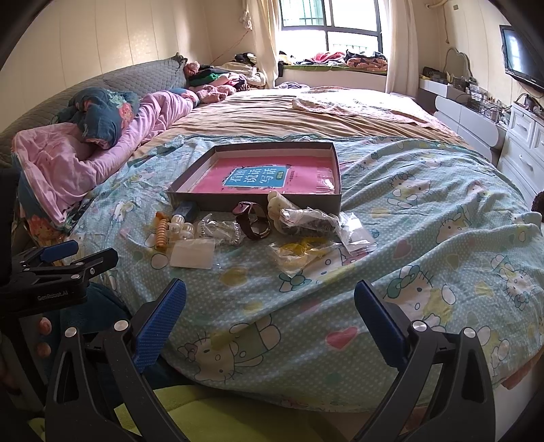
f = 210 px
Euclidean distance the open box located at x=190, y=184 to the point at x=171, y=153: 31 cm
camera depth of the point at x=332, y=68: 212 cm
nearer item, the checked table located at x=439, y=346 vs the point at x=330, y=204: checked table not found
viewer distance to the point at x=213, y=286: 24 cm
